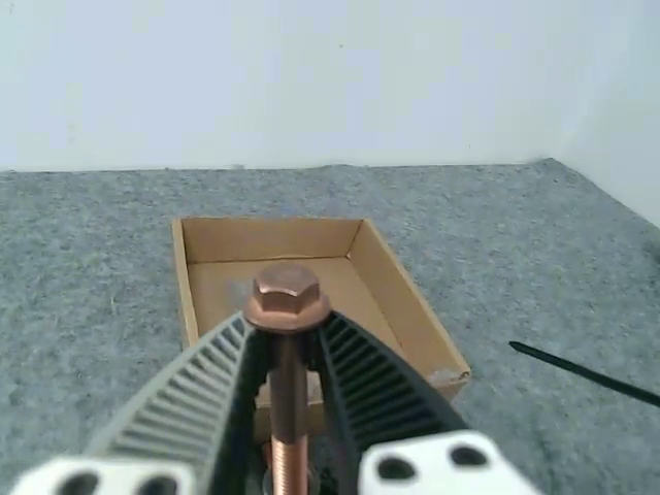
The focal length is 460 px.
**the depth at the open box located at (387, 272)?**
13.5 inches

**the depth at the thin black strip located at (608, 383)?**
13.8 inches

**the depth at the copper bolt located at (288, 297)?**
4.1 inches

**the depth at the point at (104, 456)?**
2.9 inches

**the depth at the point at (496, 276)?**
16.8 inches

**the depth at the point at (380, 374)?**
3.6 inches

